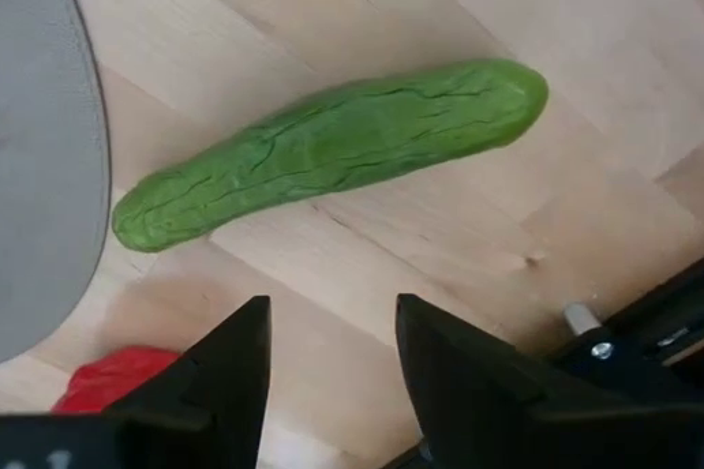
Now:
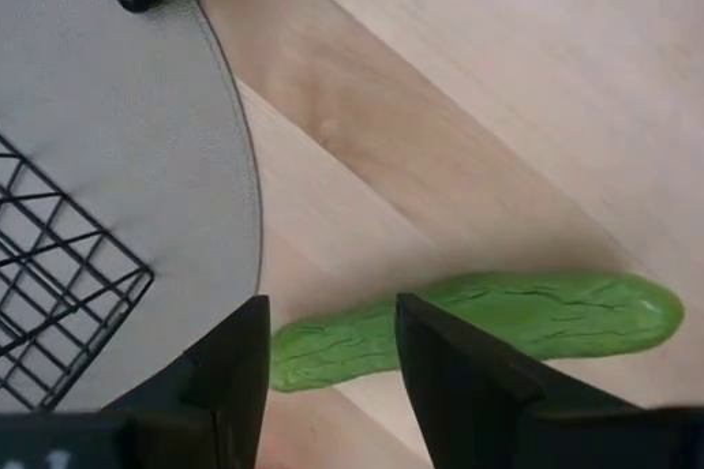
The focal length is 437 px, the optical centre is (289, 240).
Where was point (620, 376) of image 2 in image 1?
[496, 188]
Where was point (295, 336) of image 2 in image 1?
[152, 185]
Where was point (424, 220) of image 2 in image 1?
[283, 33]
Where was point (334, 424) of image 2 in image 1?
[228, 286]
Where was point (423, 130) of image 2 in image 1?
out of view
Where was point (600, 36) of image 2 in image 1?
out of view
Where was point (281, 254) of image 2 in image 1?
[129, 99]
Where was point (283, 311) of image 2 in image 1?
[146, 170]
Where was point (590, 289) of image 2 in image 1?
[454, 77]
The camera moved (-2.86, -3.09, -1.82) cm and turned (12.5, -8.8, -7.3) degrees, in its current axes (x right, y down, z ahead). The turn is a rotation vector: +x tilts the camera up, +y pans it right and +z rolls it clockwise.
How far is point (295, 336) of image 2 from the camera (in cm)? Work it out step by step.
Match in image 1: (152, 185)
Lens distortion: small
With the camera's turn undone = (152, 185) rotated by (-12.5, 8.8, 7.3) degrees = (225, 269)
Parallax in x = 225 − 295 = -70 px
Pixels from centre = 225 − 289 = -64 px
Depth = (focal length × move right − pixels from centre × move ahead) / parallax = (437 × (-2.86) − (-64) × (-1.82)) / (-70) = (-1249.82 − 116.48) / (-70) = -1366.3 / (-70) = 19.5 cm
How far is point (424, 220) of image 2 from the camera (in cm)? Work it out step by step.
Match in image 1: (283, 33)
Lens distortion: small
With the camera's turn undone = (283, 33) rotated by (-12.5, 8.8, 7.3) degrees = (368, 143)
Parallax in y = 143 − 220 = -77 px
Pixels from centre = 143 − 240 = -97 px
Depth = (focal length × move down − pixels from centre × move ahead) / parallax = (437 × (-3.09) − (-97) × (-1.82)) / (-77) = (-1350.33 − 176.54) / (-77) = -1526.87 / (-77) = 19.8 cm
